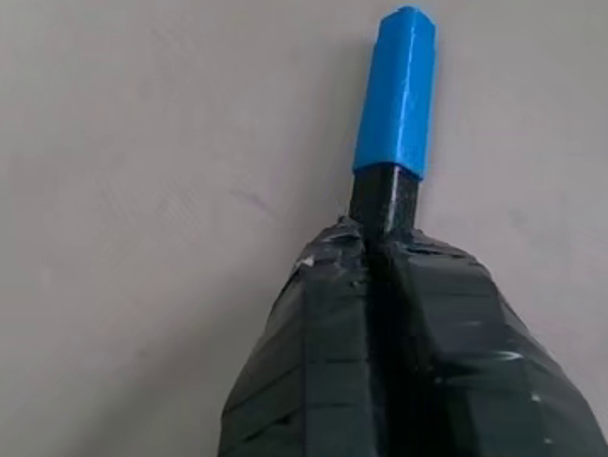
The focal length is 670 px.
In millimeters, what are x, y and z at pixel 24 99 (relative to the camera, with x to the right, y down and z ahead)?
(-49, -23, 117)

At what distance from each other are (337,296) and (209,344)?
0.039 m

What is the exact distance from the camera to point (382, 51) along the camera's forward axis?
0.403ft

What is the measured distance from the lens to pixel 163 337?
105 millimetres

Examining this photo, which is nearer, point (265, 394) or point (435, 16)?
point (265, 394)

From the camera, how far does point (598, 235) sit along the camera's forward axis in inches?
4.79

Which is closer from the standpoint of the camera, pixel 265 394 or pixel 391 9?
pixel 265 394

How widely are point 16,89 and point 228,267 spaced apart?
50 mm

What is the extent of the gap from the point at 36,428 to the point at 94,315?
0.71 inches

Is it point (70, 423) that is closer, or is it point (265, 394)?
point (265, 394)

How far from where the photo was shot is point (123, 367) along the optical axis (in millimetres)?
103

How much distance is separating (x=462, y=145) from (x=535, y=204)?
1.7 centimetres

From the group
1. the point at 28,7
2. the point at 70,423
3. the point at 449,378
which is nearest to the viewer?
the point at 449,378

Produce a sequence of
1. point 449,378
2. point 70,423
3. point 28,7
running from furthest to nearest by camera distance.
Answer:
point 28,7 > point 70,423 > point 449,378

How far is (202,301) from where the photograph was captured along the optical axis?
10.8cm

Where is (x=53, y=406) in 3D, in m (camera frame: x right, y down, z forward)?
(-0.037, 0.026, 0.099)

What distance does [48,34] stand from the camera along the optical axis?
12.2cm

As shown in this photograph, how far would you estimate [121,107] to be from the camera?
0.118 m

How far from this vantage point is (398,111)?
0.111 meters

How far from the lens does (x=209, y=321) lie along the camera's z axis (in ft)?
0.351

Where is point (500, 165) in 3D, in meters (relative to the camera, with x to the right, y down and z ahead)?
(0.036, -0.012, 0.123)

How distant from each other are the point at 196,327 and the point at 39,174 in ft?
0.122
